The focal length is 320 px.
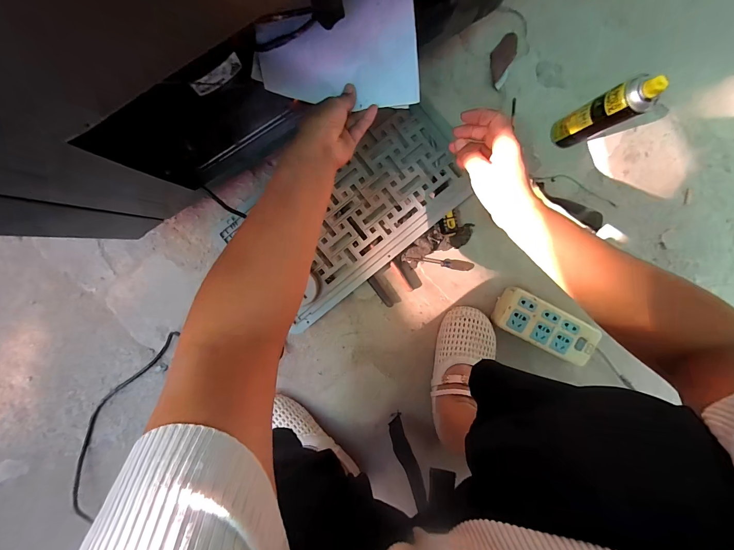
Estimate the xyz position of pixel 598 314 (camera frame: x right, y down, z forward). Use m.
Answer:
(0.234, 0.040, 0.319)

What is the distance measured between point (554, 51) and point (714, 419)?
62.3 cm

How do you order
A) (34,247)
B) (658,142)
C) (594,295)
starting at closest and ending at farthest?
(594,295)
(34,247)
(658,142)

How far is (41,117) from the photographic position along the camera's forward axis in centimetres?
36.7

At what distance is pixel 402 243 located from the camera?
0.532 meters

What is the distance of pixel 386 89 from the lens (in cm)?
39.1

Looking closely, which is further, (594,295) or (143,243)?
(143,243)

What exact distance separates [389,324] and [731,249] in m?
0.696

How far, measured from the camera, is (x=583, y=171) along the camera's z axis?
0.576m

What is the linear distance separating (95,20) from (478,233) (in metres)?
0.644

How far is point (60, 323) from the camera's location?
535 mm

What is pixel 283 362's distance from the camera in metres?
0.567

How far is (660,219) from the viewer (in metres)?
0.603

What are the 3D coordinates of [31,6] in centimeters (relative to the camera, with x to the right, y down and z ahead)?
(-38.0, -30.4, 35.7)

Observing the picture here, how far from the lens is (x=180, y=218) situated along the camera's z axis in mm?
526

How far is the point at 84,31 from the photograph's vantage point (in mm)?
414

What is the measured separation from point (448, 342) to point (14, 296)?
2.451 feet

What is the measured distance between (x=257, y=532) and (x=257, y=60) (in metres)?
0.456

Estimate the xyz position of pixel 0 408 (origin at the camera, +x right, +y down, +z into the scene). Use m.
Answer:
(-0.616, 0.225, 0.530)

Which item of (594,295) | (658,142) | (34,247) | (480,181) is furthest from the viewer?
(658,142)

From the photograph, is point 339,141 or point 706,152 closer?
point 339,141

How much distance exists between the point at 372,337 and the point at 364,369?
0.201 feet

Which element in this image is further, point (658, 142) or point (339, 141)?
point (658, 142)
